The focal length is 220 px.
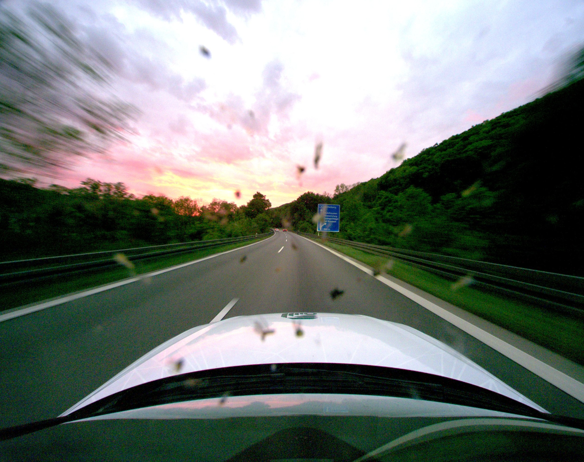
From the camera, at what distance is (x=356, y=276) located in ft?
24.2

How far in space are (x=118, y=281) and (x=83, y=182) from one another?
88.7 m

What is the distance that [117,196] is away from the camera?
7227 centimetres

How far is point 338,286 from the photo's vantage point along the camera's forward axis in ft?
19.6

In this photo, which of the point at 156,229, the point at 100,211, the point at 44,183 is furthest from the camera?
the point at 100,211

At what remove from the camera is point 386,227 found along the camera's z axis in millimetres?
31721

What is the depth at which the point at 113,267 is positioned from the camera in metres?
7.36

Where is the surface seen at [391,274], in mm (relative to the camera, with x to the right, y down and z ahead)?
(3298, 1529, 7539)

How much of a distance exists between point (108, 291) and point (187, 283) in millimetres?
1898

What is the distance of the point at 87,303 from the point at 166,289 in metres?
1.55

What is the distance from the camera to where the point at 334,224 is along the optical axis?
45064 mm

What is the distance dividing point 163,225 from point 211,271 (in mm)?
13604

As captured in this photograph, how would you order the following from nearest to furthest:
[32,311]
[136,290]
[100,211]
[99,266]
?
[32,311]
[136,290]
[99,266]
[100,211]

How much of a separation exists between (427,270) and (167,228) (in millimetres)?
21655

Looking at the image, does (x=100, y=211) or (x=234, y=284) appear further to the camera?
(x=100, y=211)

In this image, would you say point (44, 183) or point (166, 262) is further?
point (44, 183)

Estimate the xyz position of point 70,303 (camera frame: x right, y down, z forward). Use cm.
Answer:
(-500, 161, 485)

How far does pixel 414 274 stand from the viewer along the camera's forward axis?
21.5 ft

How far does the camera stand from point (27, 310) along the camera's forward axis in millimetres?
4380

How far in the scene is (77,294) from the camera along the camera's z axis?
5440 mm

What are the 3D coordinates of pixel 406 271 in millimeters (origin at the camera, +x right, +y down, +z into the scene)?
(3487, 1317, 6912)

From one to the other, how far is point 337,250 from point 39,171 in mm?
18374

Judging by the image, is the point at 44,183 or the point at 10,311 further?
the point at 44,183
